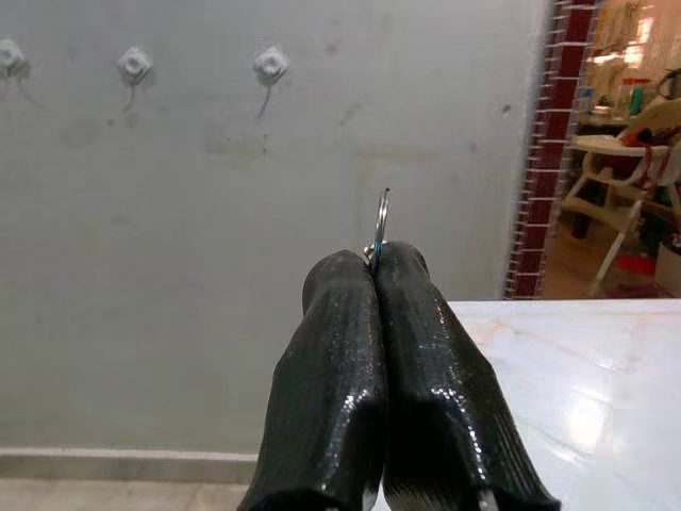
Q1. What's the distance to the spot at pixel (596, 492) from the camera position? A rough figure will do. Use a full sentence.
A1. Measured from the camera, the spot at pixel (596, 492) is 27 centimeters away.

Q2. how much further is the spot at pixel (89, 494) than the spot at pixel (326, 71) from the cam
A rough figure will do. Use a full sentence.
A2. How much farther the spot at pixel (89, 494) is than the spot at pixel (326, 71) from the camera: 30 centimeters.

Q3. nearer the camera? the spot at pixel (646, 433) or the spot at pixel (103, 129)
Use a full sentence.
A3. Of the two, the spot at pixel (646, 433) and the spot at pixel (103, 129), the one nearest the camera is the spot at pixel (646, 433).

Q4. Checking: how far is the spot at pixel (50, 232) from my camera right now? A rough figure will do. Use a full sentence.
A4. Seen from the camera, the spot at pixel (50, 232) lies at a depth of 92 centimeters.

